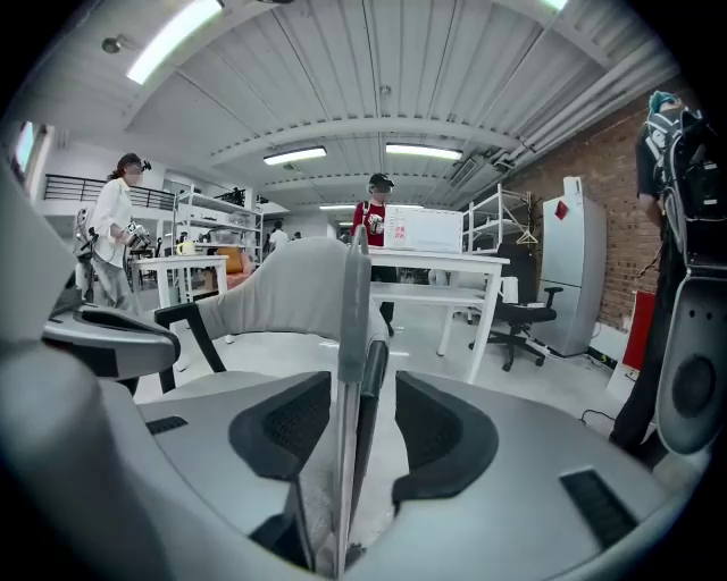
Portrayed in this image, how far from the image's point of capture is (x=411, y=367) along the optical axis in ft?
3.85

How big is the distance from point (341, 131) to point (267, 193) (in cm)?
354.4

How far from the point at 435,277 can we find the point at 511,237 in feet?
5.34

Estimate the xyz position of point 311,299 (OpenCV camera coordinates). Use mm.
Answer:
(-132, 34, 449)

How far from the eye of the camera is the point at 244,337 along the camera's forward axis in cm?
144.5

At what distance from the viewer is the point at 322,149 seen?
2.33 m

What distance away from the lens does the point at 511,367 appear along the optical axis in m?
1.04

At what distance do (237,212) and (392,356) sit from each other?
4196 mm

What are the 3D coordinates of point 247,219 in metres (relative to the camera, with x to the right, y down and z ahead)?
(-2.658, -1.562, 3.424)

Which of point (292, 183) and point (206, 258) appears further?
point (292, 183)

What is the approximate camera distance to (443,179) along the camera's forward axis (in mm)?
3677

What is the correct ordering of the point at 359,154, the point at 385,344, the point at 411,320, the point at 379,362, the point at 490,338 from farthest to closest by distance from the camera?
the point at 359,154 → the point at 411,320 → the point at 490,338 → the point at 385,344 → the point at 379,362

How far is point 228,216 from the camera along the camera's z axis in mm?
3053

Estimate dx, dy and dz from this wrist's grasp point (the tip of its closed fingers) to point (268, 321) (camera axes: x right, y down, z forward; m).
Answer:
(-0.264, 0.051, 0.356)

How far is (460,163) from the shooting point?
9.546 feet

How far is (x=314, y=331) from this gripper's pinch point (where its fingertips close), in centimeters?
37.1

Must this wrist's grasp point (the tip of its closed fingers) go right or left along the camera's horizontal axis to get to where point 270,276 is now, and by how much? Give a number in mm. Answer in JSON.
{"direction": "left", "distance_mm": 254}

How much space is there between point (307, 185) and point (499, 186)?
439.9cm

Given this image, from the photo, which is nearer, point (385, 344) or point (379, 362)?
point (379, 362)

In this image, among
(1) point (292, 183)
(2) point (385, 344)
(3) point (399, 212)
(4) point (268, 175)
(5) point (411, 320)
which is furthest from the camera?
(1) point (292, 183)

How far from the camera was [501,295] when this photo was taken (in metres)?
1.41

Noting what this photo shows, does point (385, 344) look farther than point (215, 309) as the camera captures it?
No

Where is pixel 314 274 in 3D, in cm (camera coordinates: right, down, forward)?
(-12.5, -3.3, 44.8)

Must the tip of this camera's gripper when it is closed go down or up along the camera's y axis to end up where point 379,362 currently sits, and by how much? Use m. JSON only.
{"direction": "down", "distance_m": 0.038}

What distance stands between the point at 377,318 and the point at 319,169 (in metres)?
4.59

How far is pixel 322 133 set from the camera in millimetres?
2112

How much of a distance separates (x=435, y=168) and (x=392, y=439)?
4598mm
